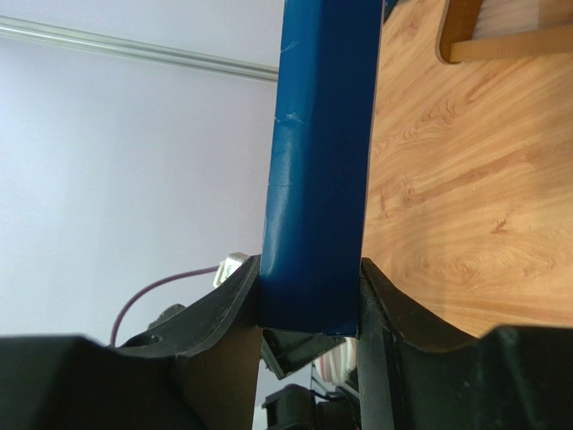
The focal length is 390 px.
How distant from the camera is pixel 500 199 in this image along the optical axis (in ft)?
1.196

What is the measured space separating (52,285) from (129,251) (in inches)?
6.87

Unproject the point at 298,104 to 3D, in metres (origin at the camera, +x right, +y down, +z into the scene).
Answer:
(0.004, -0.033, 0.117)

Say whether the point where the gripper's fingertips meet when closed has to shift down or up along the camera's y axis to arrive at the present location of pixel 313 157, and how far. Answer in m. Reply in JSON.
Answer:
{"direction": "up", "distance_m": 0.034}

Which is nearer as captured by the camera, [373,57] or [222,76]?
[373,57]

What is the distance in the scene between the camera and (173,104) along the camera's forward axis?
983 mm

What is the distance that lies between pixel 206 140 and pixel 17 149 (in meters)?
0.423

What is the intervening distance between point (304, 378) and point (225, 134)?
65.0cm

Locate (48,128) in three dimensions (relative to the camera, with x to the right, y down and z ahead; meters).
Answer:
(-0.553, -0.201, 0.922)

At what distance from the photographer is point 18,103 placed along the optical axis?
91.7 cm

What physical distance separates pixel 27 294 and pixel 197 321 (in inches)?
38.33

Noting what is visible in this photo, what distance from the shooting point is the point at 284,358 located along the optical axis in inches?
17.79

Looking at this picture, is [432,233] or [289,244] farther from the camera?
[432,233]

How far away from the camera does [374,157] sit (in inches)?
27.34

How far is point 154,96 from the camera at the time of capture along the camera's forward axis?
0.976 meters

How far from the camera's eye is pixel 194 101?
3.261 feet

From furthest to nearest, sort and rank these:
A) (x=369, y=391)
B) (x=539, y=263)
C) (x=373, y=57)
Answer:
1. (x=539, y=263)
2. (x=373, y=57)
3. (x=369, y=391)

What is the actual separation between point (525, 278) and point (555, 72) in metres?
0.178

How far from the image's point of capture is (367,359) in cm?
9.2

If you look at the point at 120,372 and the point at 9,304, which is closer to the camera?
the point at 120,372

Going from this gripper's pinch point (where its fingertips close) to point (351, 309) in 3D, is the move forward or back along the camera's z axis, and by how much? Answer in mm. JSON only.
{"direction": "back", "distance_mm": 33}

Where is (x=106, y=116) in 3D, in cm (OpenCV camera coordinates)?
(-43.3, -23.7, 94.9)

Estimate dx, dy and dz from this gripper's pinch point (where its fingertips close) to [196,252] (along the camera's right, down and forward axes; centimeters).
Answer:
(-22.6, 7.5, 79.9)

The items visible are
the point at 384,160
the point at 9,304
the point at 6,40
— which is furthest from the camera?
the point at 6,40

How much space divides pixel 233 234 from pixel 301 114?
867 mm

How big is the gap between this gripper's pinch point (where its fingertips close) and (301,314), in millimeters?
35

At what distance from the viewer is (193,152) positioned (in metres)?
0.978
